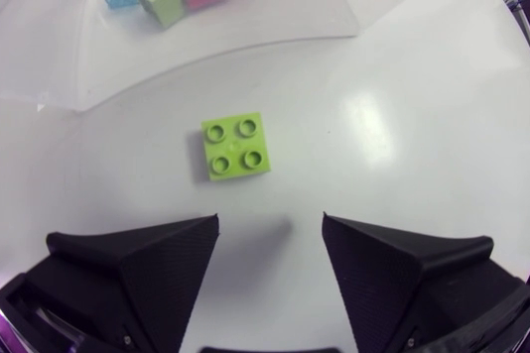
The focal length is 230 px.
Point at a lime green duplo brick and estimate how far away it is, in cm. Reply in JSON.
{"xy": [235, 149], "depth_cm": 11.0}
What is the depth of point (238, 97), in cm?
13.1
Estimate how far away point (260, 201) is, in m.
0.13
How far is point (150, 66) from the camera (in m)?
0.13
